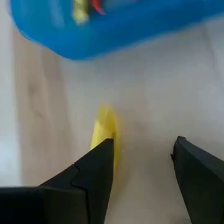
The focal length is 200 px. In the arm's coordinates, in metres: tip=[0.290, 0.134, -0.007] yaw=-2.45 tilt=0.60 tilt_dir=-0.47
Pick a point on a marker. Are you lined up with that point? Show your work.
Marker: at (106, 127)
Where the gripper would land if it went straight down: (145, 147)
Error right in the image ≈ -0.021 m
Error up in the image ≈ 0.011 m
Image right, in the arm's axes = (cos(yaw), sin(yaw)) = (cos(-2.45), sin(-2.45)) = (-0.770, -0.638)
Image up, in the arm's axes = (-sin(yaw), cos(yaw)) = (0.638, -0.770)
Move = error right × image right + error up × image up = -0.021 × (-0.770, -0.638) + 0.011 × (0.638, -0.770) = (0.023, 0.005) m
New position = tip + move = (0.290, 0.134) + (0.023, 0.005) = (0.313, 0.139) m
Length of the move = √(0.023² + 0.005²) = 0.024 m
Lined up (within 0.02 m)? 0.024 ≥ 0.02, so no
